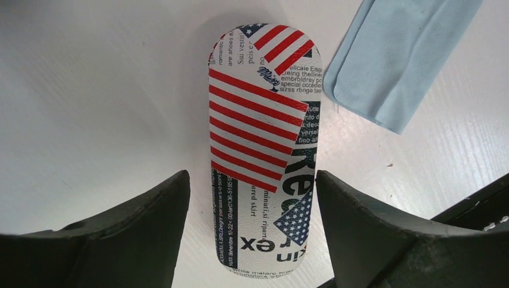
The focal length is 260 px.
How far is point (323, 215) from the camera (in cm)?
13.3
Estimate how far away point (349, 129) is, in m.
0.18
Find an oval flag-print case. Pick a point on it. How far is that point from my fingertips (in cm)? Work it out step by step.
Where the fingertips would meet: pixel (252, 176), depth ≈ 14.9 cm
Oval flag-print case: pixel (264, 60), depth ≈ 12.6 cm
Forward = object depth - fingertip depth = 12.6 - 14.9 = -2.3 cm
Right of the fingertips ≈ 0.6 cm
Down from the fingertips ≈ -5.9 cm
Total distance = √(forward² + right² + down²) = √((-2.3)² + 0.6² + (-5.9)²) = 6.4 cm
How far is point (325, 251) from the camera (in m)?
0.21
